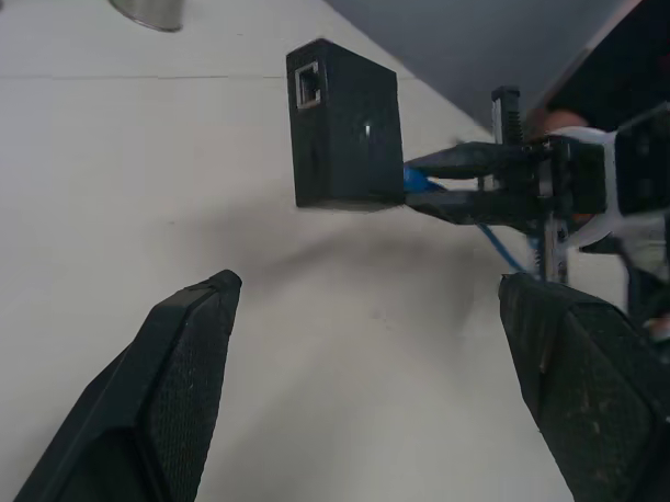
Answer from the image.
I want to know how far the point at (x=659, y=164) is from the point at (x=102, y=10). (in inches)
About 16.1 in.
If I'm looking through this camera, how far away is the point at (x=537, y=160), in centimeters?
About 21.6 cm.
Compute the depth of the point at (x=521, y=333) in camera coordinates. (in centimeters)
About 9.1 cm.
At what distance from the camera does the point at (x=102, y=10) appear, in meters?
About 0.355 m.
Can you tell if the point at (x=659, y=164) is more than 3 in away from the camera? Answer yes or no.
Yes.
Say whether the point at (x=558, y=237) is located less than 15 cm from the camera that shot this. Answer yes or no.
No.
